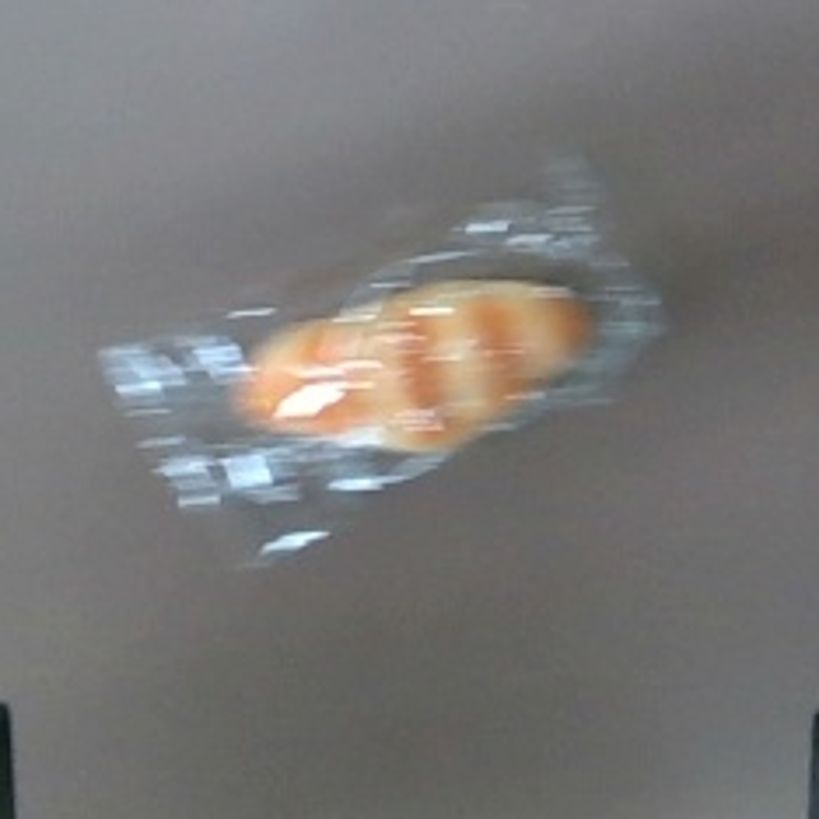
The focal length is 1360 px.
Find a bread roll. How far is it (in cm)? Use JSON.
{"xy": [418, 369], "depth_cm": 51.0}
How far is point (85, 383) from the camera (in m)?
0.531
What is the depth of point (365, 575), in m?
0.554
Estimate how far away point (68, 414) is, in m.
0.534
